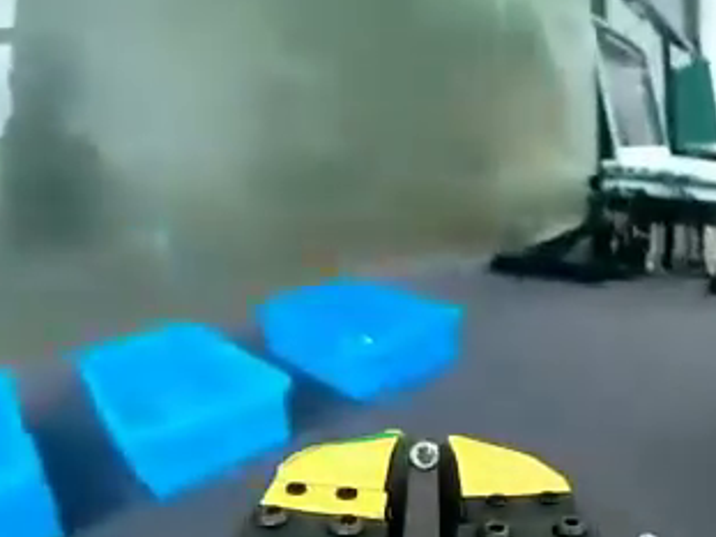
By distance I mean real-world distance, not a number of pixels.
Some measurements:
Pixel (42,441) and pixel (484,56): distance?
Answer:
943 millimetres
Pixel (238,522) and pixel (519,109): distance?
Answer:
986 millimetres
Pixel (590,503) and pixel (507,312): distance?
Answer:
334 millimetres
Say which is nearer to the lens: pixel (519,109) or pixel (590,503).
Answer:
Pixel (590,503)
distance camera pixel (42,441)
Answer:
311 millimetres
In this picture, how far from the camera is pixel (507,312)?
Answer:
547 millimetres
Please tell me the depth of pixel (238,522) as seen from the camera.
Answer:
245 millimetres
